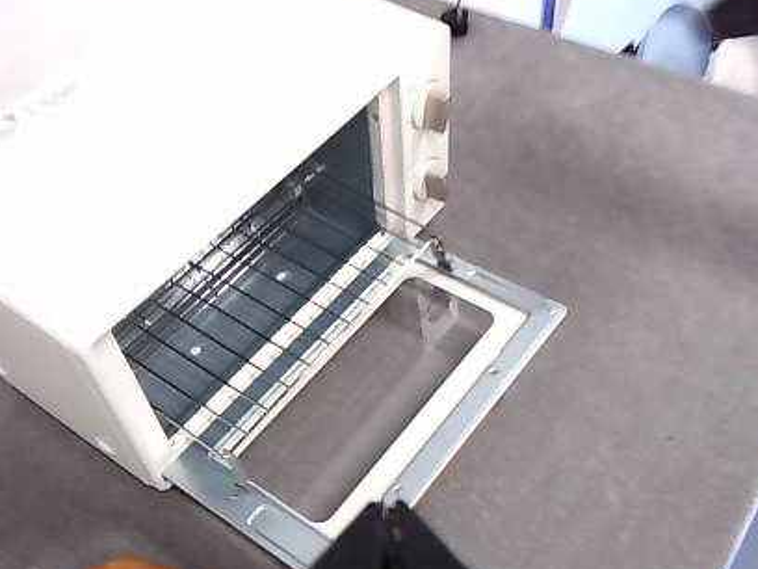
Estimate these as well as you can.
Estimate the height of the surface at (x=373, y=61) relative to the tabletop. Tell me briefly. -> The surface at (x=373, y=61) is 20.5 cm above the tabletop.
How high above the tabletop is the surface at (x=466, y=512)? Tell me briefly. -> Relative to the tabletop, the height of the surface at (x=466, y=512) is 0.0 cm.
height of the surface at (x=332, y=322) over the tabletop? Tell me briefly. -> Measured up from the tabletop, the surface at (x=332, y=322) is at 3.4 cm.
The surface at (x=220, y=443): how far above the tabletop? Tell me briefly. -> Measured up from the tabletop, the surface at (x=220, y=443) is at 3.4 cm.
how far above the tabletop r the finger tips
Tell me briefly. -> To bring its tips level with the tabletop, the hand must descend 44.7 cm.
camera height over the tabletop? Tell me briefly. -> The camera is 56.4 cm above the tabletop.
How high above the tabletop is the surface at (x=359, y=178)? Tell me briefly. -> Relative to the tabletop, the height of the surface at (x=359, y=178) is 9.7 cm.
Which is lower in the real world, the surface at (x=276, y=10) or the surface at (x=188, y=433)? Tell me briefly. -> Of the surface at (x=276, y=10) and the surface at (x=188, y=433), the surface at (x=188, y=433) is lower.
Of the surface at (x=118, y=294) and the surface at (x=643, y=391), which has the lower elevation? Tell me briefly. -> Of the surface at (x=118, y=294) and the surface at (x=643, y=391), the surface at (x=643, y=391) is lower.
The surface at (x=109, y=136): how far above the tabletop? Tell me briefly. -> The surface at (x=109, y=136) is 20.6 cm above the tabletop.
